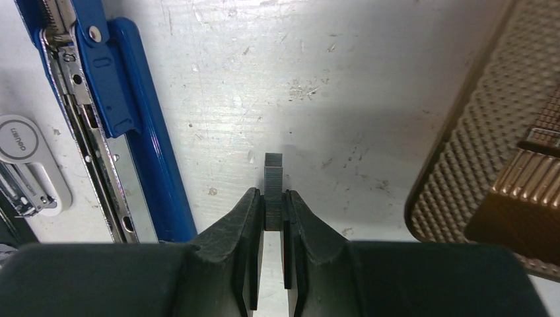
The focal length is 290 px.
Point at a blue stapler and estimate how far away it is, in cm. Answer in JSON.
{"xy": [90, 49], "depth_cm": 11.0}
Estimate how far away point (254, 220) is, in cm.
10.5
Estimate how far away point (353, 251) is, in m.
0.03
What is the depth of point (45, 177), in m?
0.16
